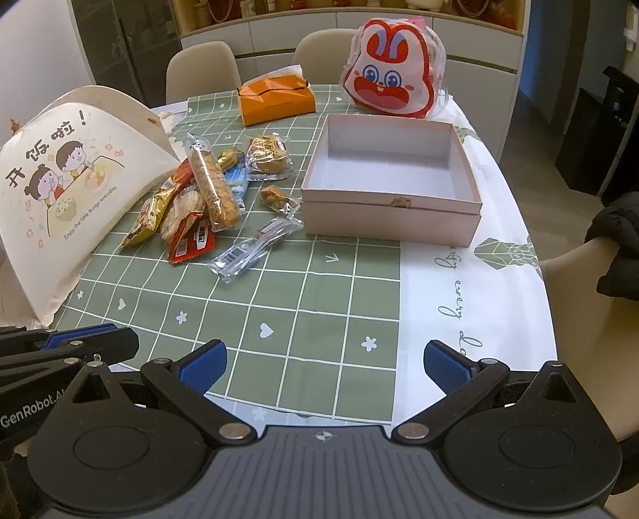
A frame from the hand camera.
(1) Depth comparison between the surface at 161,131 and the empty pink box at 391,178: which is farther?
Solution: The surface at 161,131
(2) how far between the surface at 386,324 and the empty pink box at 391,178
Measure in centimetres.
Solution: Around 23.3 centimetres
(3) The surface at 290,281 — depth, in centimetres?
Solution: Around 32.2 centimetres
